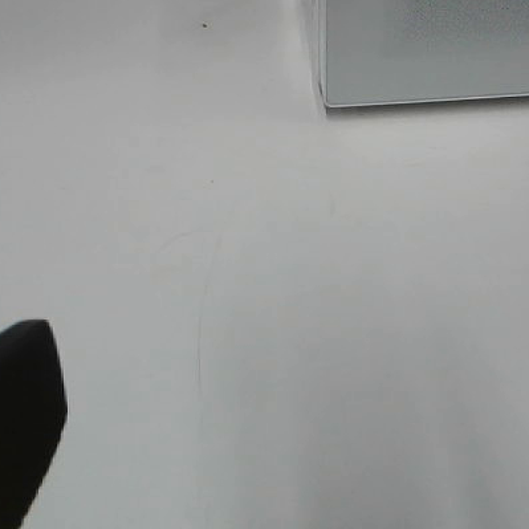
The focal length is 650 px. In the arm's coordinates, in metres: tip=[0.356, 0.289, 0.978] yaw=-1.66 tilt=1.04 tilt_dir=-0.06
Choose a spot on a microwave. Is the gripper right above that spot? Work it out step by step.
Microwave: pixel (519, 17)
Going straight down, the gripper lands: below the picture
Error right in the picture ≈ 0.147 m
Error up in the picture ≈ 0.370 m
Picture right, in the arm's axes = (cos(yaw), sin(yaw)) = (cos(-1.66), sin(-1.66)) = (-0.089, -0.996)
Picture up, in the arm's axes = (-sin(yaw), cos(yaw)) = (0.996, -0.089)
Move = error right × picture right + error up × picture up = 0.147 × (-0.089, -0.996) + 0.370 × (0.996, -0.089) = (0.355, -0.179) m
Target = tip + move = (0.356, 0.289) + (0.355, -0.179) = (0.711, 0.110) m
Distance to move = √(0.355² + (-0.179)²) = 0.398 m
Lined up (within 0.02 m)? 0.398 ≥ 0.02, so no
